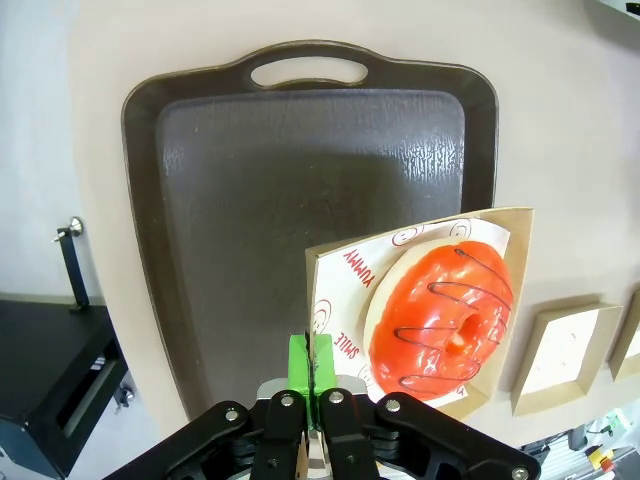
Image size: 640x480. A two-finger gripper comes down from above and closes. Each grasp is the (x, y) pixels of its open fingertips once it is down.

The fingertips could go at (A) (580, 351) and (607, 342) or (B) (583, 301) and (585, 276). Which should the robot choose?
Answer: A

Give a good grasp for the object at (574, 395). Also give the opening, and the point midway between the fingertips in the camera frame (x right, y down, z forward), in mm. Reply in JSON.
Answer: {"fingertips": [[577, 318], [580, 294]], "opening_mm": 33, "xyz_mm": [298, 72, 336]}

